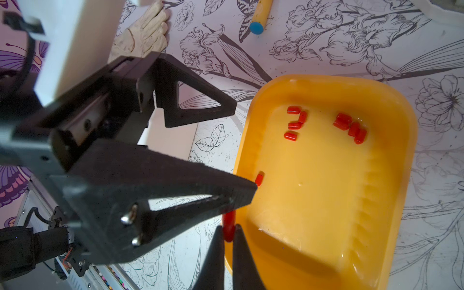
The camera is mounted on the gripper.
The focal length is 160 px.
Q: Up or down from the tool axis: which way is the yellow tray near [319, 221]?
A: down
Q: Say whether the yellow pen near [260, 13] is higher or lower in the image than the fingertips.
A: higher
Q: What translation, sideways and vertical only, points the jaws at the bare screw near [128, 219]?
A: 0.043 m to the left; 0.030 m up
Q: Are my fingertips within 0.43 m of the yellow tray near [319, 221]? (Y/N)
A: Y
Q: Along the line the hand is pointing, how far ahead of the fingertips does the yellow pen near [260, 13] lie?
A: 0.273 m
